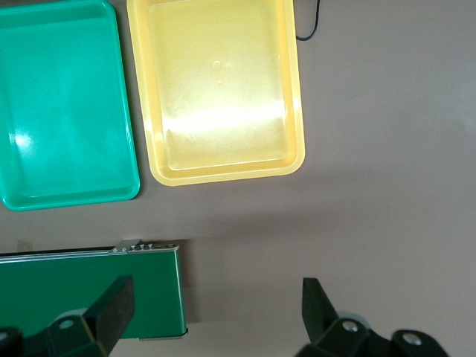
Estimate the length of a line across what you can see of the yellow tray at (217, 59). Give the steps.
Physical size ≈ 26.3 cm
Opposite edges: (140, 93), (298, 80)
Size in the image = √((298 - 140)² + (93 - 80)²) = 159 px
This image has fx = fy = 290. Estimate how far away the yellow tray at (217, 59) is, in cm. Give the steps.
Depth = focal length × physical size / size in the image = 290 × 26.3 / 159 = 48.0 cm
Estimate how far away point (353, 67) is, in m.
0.49
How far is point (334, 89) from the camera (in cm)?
49.6
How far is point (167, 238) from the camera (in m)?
0.54
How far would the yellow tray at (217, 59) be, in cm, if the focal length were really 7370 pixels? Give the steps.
Depth = focal length × physical size / size in the image = 7370 × 26.3 / 159 = 1219.1 cm
